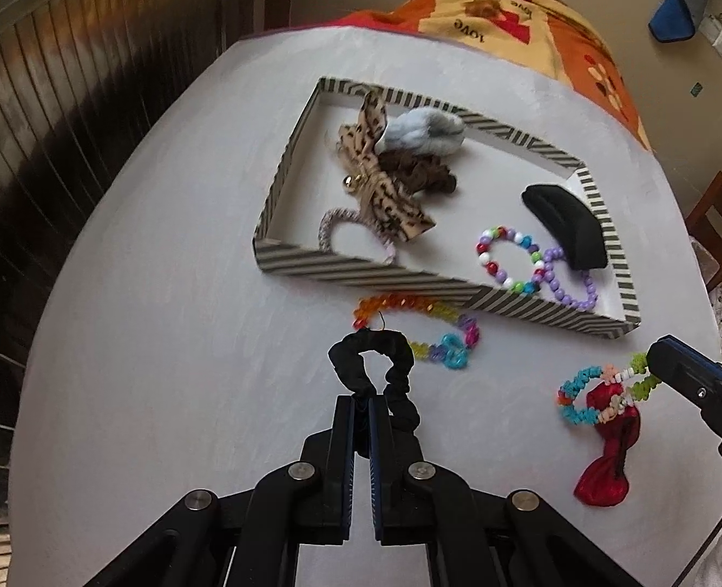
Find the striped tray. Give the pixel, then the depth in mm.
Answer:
(363, 270), 203 mm

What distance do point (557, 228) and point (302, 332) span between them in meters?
0.25

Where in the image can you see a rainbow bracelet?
(418, 329)

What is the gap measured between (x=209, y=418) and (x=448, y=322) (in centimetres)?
16.7

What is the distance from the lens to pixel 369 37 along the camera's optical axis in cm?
34.5

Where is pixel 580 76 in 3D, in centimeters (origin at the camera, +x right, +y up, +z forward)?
(37.8, 39.1, 39.4)

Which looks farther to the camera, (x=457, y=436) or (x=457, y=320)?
(x=457, y=320)

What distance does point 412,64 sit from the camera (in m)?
0.35

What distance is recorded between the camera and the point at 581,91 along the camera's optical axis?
375 millimetres

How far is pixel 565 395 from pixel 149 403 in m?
0.28

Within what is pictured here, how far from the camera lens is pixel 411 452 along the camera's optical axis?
0.287 ft

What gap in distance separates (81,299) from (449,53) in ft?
1.62

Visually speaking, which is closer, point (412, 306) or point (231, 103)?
point (412, 306)

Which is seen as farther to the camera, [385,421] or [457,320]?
[457,320]

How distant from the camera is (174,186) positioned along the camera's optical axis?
0.784ft

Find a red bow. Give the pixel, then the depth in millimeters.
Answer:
(606, 461), 186 millimeters

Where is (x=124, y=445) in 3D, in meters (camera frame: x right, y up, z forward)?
(-0.146, -0.089, 0.150)

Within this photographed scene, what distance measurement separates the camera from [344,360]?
0.13m

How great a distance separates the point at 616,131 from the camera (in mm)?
379

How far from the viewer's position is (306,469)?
7.6 centimetres

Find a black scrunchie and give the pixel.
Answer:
(373, 357)
